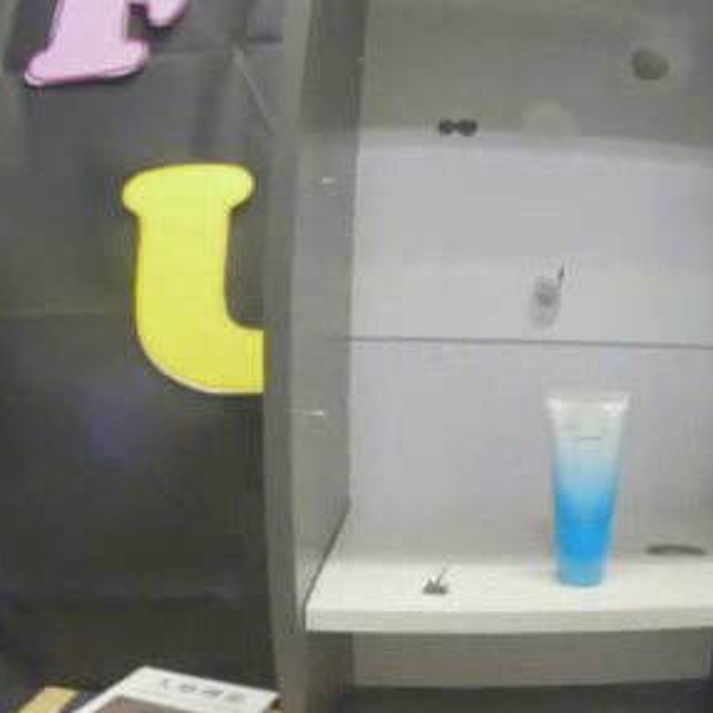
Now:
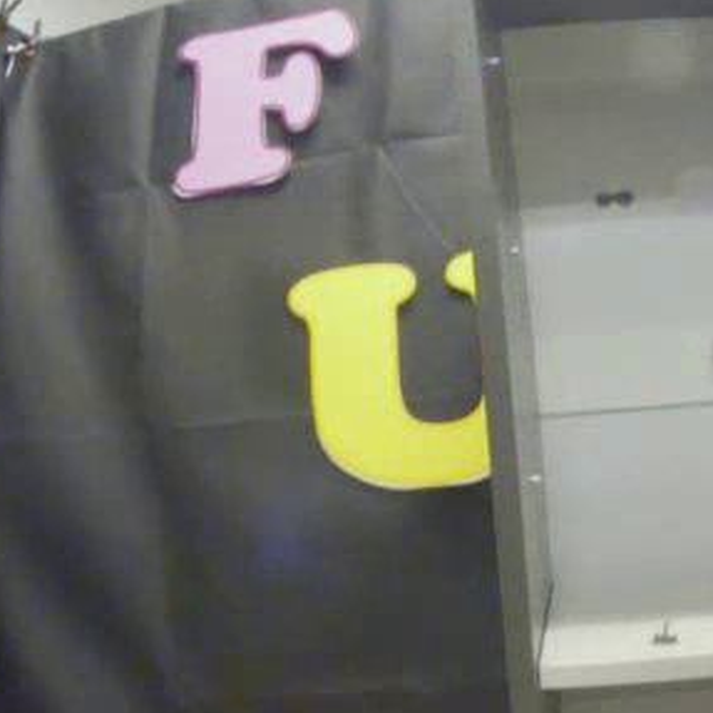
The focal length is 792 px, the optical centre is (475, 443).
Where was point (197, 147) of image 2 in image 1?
[56, 36]
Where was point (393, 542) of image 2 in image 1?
[203, 444]
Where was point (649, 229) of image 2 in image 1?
[488, 161]
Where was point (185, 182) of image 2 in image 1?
[38, 70]
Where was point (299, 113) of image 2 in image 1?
[164, 9]
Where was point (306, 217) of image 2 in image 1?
[153, 111]
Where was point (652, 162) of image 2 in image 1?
[503, 96]
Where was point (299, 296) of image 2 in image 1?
[134, 191]
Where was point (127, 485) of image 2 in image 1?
out of view
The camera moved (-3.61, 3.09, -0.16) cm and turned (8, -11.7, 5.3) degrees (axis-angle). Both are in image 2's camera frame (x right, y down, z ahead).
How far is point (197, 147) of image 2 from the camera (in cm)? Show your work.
Match in image 1: (56, 36)
Lens distortion: too large to triangulate
Estimated depth ≈ 117.0 cm
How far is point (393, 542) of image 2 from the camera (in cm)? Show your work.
Match in image 1: (203, 444)
Lens distortion: too large to triangulate
Estimated depth ≈ 104.5 cm
